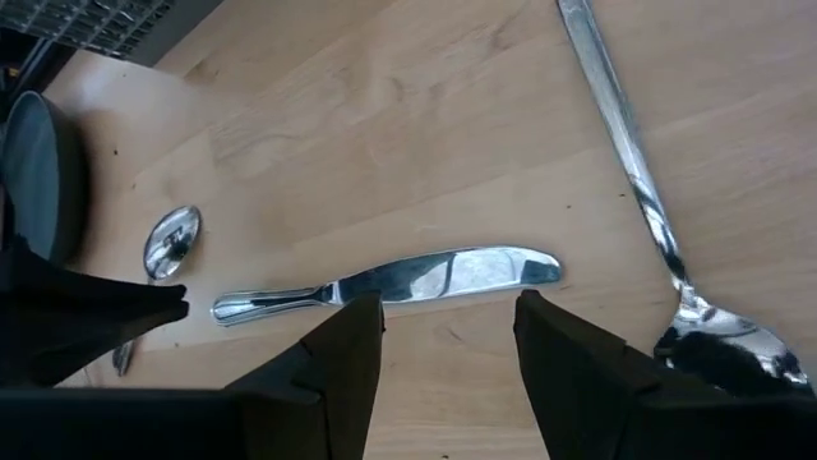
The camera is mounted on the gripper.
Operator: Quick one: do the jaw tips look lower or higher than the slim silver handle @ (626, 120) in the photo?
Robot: lower
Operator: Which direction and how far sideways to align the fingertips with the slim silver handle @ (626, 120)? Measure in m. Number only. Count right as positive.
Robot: 0.059
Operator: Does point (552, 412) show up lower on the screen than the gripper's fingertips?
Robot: yes
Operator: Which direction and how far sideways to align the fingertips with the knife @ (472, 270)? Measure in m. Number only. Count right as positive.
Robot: 0.014
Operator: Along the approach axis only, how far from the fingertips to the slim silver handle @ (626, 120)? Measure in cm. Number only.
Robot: 4.0
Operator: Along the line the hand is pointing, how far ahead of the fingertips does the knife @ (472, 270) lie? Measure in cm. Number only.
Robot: 5.2
